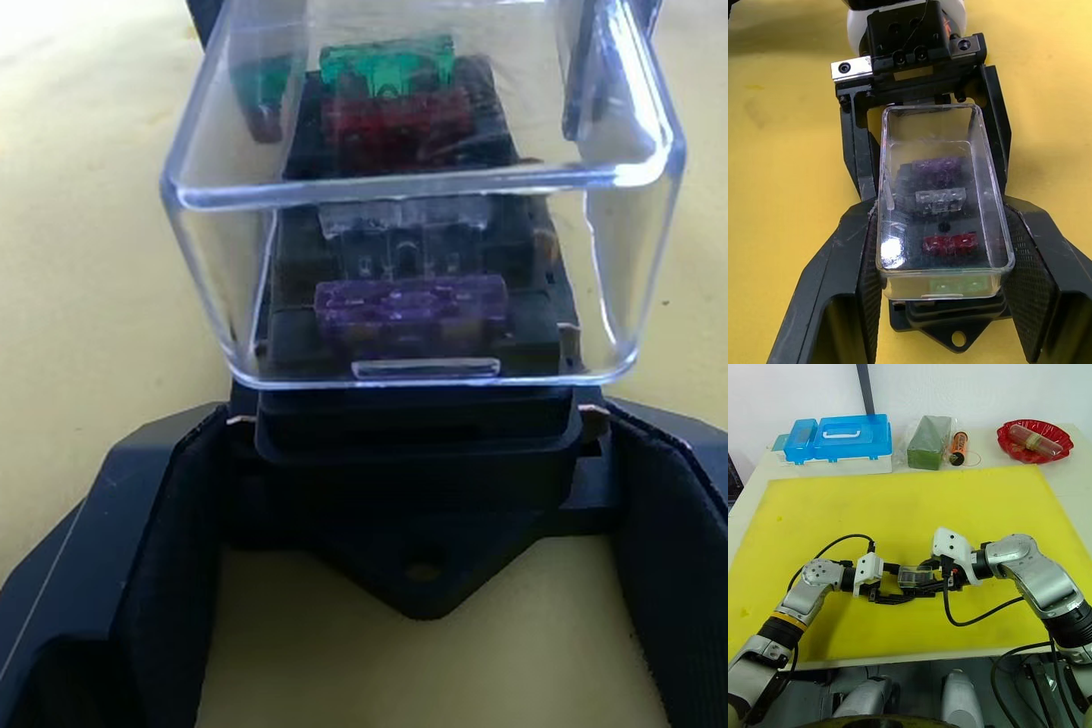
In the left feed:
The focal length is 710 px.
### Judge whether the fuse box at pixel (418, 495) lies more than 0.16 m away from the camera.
No.

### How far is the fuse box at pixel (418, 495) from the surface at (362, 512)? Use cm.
0.7

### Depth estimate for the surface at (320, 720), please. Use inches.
3.2

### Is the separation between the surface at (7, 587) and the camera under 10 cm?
Yes.

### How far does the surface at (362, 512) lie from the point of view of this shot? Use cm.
8.3

